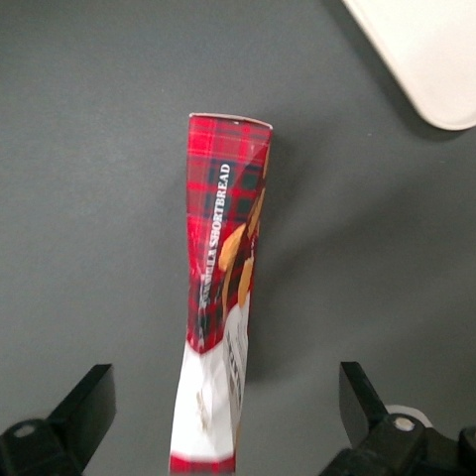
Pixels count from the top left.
Left/right direction to push the cream-white tray at (x=467, y=49) to the narrow tartan carton at (x=225, y=249): left.
The way the narrow tartan carton at (x=225, y=249) must go, vertically in the frame, to land at the cream-white tray at (x=467, y=49) is up.
